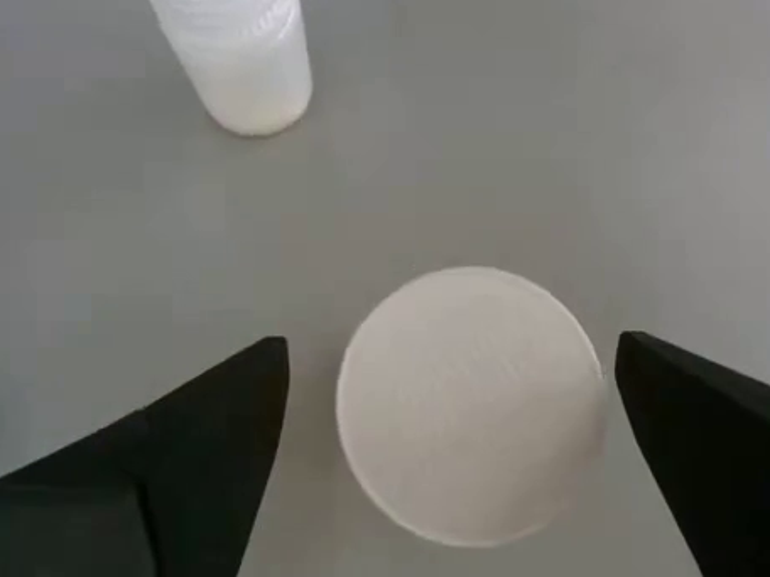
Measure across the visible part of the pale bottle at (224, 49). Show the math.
Real size ≈ 3.2 cm
Edge pixels: (176, 56), (305, 38)
Size in the image = √((305 - 176)² + (56 - 38)²) = 130 px
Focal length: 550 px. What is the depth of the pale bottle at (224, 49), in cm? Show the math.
Depth = focal length × real size / size in the image = 550 × 3.2 / 130 = 13.5 cm
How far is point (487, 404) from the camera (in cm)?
8.5
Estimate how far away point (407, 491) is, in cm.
8.3
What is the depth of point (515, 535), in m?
0.084
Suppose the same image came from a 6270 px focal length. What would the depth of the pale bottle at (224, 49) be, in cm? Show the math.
Depth = focal length × real size / size in the image = 6270 × 3.2 / 130 = 154.3 cm
